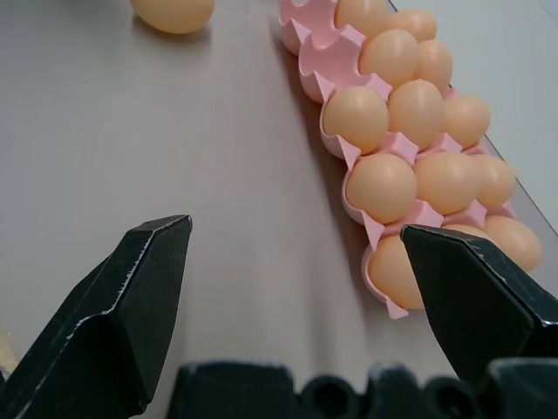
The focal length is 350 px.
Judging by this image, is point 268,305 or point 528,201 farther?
point 528,201

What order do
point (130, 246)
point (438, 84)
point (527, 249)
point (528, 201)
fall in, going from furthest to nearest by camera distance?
point (528, 201)
point (438, 84)
point (527, 249)
point (130, 246)

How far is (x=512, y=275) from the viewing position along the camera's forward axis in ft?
0.212

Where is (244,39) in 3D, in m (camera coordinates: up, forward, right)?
(0.123, 0.250, -0.022)

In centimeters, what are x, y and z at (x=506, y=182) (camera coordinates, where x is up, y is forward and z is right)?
(1.7, 22.7, 15.4)

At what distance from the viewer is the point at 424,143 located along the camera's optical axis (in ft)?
0.737

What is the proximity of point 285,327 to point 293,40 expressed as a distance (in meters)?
0.189

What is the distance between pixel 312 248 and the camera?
0.666 feet

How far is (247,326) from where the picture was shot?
0.547ft

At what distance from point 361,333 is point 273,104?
0.514 ft

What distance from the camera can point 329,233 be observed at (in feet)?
0.698

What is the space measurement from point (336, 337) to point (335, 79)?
17.1 cm

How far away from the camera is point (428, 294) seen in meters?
0.090

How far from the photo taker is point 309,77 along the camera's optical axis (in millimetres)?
219

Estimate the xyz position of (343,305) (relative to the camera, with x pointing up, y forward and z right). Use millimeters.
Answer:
(-55, 196, 39)

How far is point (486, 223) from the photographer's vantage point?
221 millimetres

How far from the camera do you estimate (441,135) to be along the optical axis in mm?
235

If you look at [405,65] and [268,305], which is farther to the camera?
[405,65]

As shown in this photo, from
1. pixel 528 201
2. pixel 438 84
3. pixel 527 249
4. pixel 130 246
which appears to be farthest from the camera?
pixel 528 201

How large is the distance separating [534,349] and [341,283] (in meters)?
0.144

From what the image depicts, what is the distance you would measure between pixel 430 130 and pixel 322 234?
3.88 inches

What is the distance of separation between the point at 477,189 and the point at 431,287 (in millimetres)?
151

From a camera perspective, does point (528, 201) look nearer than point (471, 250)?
No
